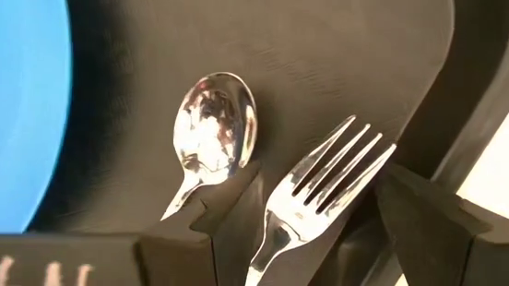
Which is it in the photo: is the spoon at pixel (215, 133) up or down from the plate at pixel (32, 73)?
Down.

Take the fork at pixel (299, 220) as the reference point: in the frame, is the spoon at pixel (215, 133) up or down from it?
Up.

With the spoon at pixel (215, 133) as reference, answer right or left: where is the plate at pixel (32, 73) in the image?
Left.

